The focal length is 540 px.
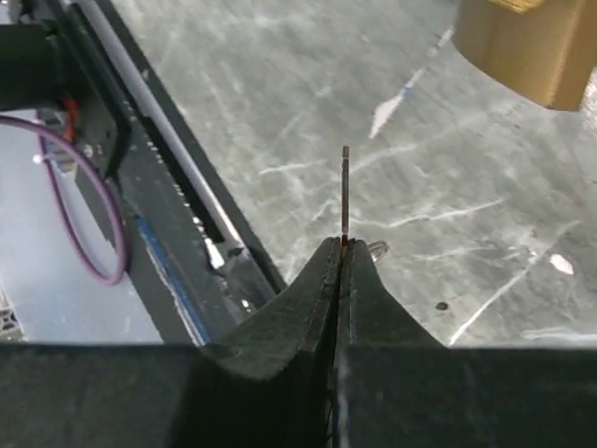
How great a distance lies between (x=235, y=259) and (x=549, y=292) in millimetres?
194

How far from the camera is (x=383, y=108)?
211 mm

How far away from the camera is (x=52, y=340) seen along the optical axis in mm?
658

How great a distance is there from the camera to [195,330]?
369 mm

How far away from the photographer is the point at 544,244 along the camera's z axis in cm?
17.3

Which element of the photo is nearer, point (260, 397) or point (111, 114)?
point (260, 397)

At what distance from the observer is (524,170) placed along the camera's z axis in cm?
17.1

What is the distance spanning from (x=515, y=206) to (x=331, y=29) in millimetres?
106

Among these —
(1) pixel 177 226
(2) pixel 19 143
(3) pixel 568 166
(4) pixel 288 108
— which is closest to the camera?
(3) pixel 568 166

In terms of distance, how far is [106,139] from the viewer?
39.1 cm

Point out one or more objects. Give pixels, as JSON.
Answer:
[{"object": "key", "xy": [345, 188]}]

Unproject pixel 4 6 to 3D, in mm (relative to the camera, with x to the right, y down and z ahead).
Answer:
(-253, -189, 483)

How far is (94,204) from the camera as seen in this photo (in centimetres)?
45.6

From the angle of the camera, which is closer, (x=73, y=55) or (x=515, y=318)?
(x=515, y=318)

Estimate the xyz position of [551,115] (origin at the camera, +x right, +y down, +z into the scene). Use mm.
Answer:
(79, -34, 159)

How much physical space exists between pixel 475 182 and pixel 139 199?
270 millimetres

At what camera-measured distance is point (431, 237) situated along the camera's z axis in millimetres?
208

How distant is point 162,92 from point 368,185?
17.5 cm
